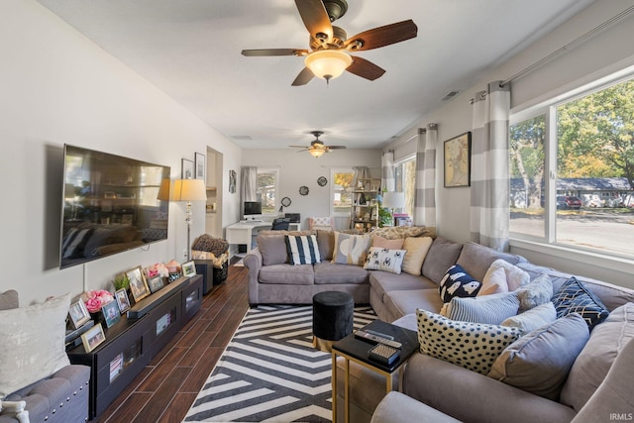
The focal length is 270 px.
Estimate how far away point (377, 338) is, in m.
1.366
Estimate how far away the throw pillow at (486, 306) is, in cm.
128.3
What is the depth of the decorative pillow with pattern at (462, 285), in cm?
217.0
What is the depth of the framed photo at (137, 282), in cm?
244.9
